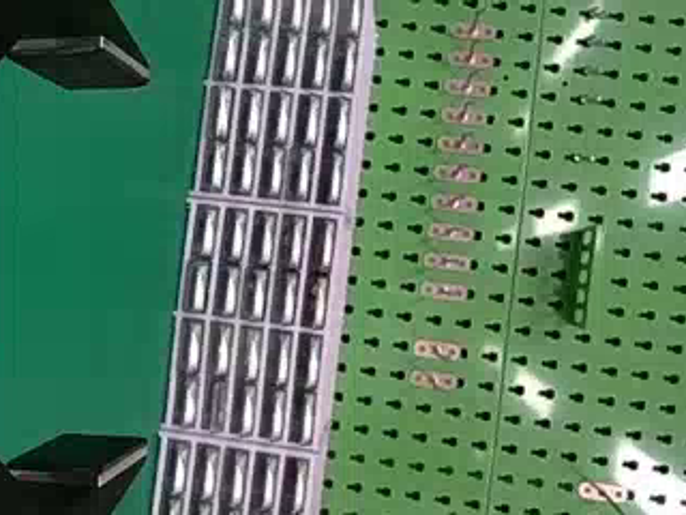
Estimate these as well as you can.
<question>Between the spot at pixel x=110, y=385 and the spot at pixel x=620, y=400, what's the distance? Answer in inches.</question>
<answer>29.5</answer>
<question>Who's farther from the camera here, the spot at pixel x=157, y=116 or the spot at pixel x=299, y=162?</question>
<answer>spot at pixel x=299, y=162</answer>
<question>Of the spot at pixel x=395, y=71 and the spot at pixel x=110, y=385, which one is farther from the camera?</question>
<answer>spot at pixel x=395, y=71</answer>
